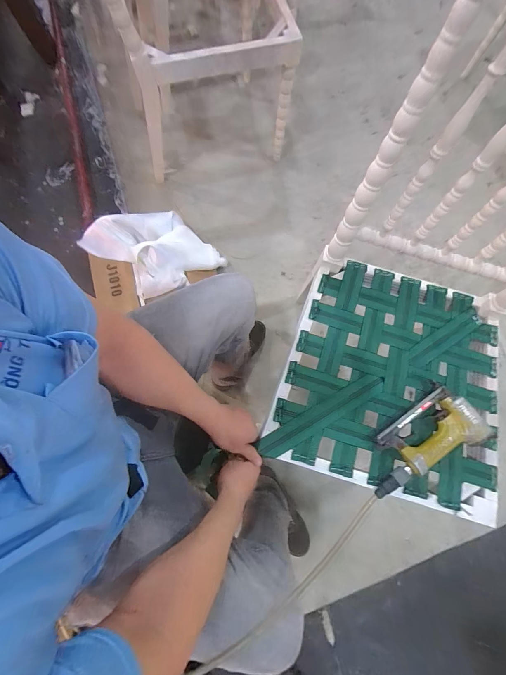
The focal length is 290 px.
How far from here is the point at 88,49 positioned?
125.8cm

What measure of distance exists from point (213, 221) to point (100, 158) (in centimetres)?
52.8

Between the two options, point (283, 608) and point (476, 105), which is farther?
point (283, 608)

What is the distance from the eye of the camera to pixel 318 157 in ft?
4.114

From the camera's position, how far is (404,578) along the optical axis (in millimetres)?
934

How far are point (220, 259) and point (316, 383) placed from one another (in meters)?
0.644

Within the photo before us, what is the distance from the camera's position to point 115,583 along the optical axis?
387 mm

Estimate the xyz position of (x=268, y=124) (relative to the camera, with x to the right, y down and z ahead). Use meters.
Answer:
(0.067, -0.952, 1.318)

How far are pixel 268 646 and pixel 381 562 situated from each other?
25.36 inches

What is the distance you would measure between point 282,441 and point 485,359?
18.79 inches

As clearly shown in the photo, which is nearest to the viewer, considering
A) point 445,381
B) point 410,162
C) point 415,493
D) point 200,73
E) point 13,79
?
point 410,162

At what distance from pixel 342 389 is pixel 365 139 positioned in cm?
117.7

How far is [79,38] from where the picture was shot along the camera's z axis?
128.9 cm

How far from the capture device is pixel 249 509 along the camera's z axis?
0.735 meters

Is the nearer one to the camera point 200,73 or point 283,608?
point 283,608

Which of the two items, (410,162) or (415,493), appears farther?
(415,493)

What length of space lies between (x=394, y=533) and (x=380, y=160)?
106.8cm

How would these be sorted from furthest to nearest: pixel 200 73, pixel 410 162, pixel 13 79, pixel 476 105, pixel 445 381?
pixel 13 79, pixel 200 73, pixel 445 381, pixel 410 162, pixel 476 105

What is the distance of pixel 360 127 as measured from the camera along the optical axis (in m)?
1.291

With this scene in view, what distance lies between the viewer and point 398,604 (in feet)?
2.990

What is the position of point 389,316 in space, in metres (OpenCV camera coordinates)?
(0.302, -0.046, 0.651)

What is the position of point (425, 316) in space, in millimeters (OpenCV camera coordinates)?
(386, -48, 659)

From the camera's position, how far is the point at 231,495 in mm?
494
